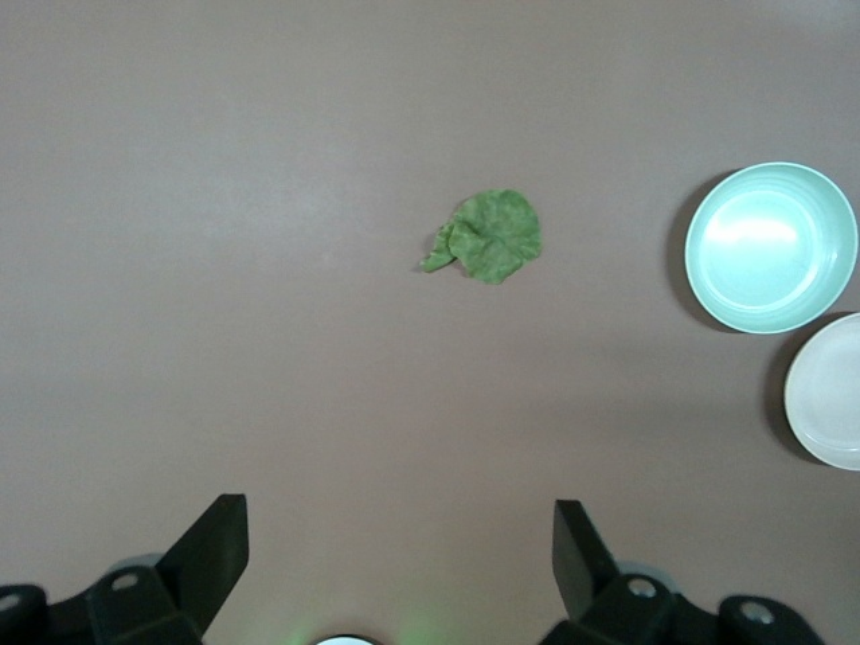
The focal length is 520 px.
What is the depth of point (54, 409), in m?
0.67
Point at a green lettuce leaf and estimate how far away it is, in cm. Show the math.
Location: (491, 235)
Edges: (453, 213), (513, 273)
Apparent span = sqrt((513 - 453)^2 + (273 - 213)^2) = 85 px
Real span ≈ 10.2 cm
Distance = focal length * real span / apparent span = 520 * 10.2 / 85 = 62.4 cm
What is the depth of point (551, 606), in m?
0.69
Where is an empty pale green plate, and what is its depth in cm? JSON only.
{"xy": [769, 245], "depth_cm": 61.9}
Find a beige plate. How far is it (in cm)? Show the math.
Location: (827, 395)
Edges: (821, 328), (821, 460)
Apparent span = 460 - 328 = 132 px
Real span ≈ 16.2 cm
Distance = focal length * real span / apparent span = 520 * 16.2 / 132 = 63.8 cm
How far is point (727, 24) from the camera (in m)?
0.59
